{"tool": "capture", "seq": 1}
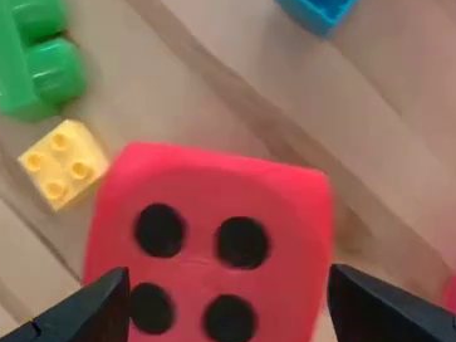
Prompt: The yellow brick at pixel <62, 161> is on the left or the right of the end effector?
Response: left

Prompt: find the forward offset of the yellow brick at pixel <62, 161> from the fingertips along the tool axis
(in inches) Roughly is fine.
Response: around 4 in

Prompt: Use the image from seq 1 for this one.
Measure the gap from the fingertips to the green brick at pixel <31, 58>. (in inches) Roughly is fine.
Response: around 6 in

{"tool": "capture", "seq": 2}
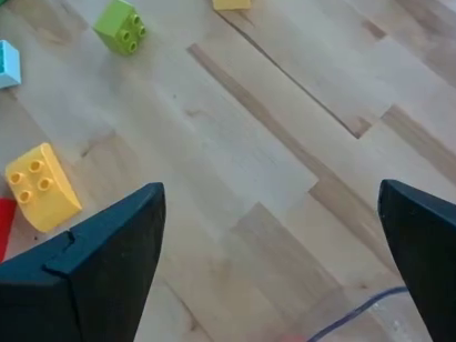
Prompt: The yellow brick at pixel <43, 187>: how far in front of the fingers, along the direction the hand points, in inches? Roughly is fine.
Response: around 5 in

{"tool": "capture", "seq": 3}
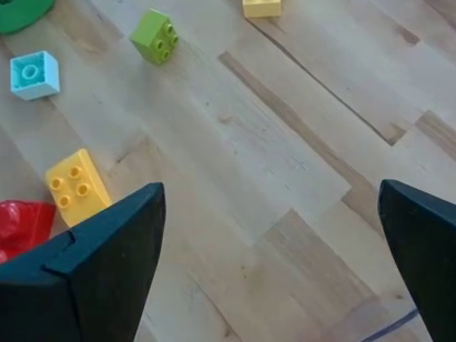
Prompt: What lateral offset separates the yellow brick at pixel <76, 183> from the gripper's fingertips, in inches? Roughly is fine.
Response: 6 in left

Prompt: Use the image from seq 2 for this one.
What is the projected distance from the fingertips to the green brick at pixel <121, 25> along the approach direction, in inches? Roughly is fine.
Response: around 8 in

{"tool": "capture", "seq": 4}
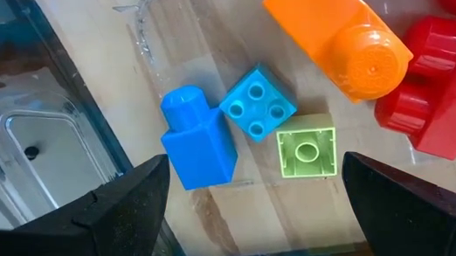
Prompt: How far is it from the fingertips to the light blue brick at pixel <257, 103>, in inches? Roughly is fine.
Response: around 2 in

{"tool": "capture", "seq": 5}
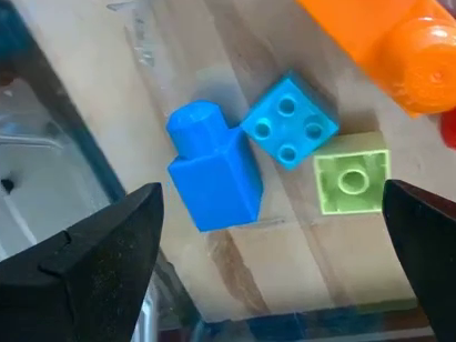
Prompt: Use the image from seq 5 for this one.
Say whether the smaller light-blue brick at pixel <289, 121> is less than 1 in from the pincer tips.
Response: no

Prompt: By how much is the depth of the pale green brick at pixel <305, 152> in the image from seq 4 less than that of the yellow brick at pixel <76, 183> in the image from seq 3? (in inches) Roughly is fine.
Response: 4 in

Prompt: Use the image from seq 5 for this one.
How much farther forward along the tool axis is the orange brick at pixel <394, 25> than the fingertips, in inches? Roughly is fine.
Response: around 1 in

